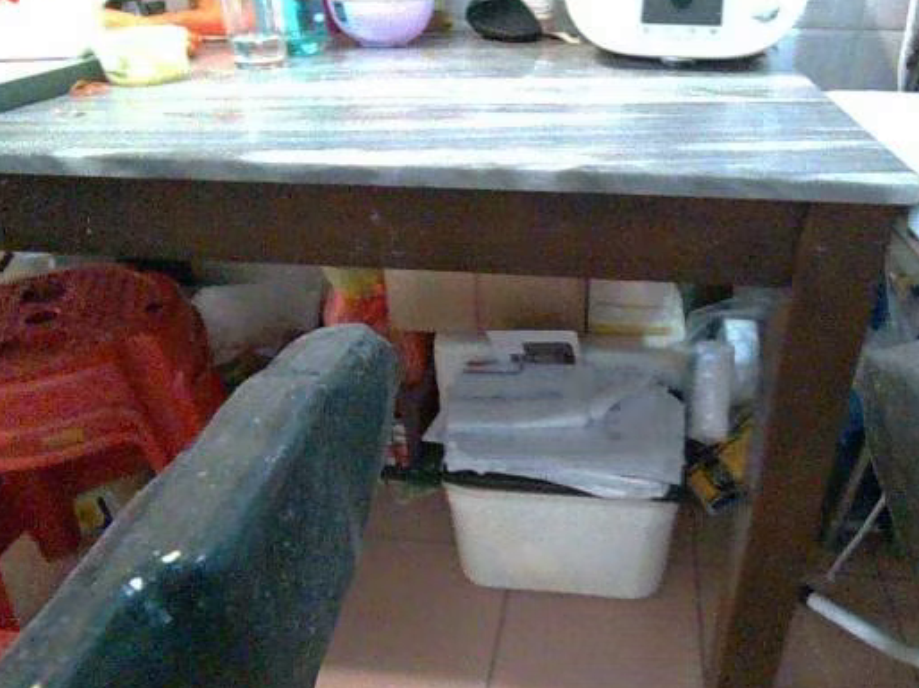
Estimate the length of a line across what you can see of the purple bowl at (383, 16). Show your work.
Real size ≈ 11.5 cm
Opposite edges: (333, 16), (429, 16)
Size in the image = 429 - 333 = 96 px
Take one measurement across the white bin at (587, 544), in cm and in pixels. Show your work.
Real size ≈ 28.1 cm
Opposite edges: (456, 533), (668, 552)
Size in the image = √((668 - 456)² + (552 - 533)²) = 213 px
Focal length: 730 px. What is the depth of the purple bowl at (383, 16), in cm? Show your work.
Depth = focal length · real size / size in the image = 730 · 11.5 / 96 = 87.4 cm
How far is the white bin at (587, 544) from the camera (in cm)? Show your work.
Depth = focal length · real size / size in the image = 730 · 28.1 / 213 = 96.3 cm
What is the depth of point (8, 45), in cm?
67.1
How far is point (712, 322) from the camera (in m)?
1.077
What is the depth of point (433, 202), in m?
0.501
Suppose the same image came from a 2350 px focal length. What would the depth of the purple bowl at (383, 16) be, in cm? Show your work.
Depth = focal length · real size / size in the image = 2350 · 11.5 / 96 = 281.5 cm
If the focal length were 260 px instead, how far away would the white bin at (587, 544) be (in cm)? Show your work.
Depth = focal length · real size / size in the image = 260 · 28.1 / 213 = 34.3 cm
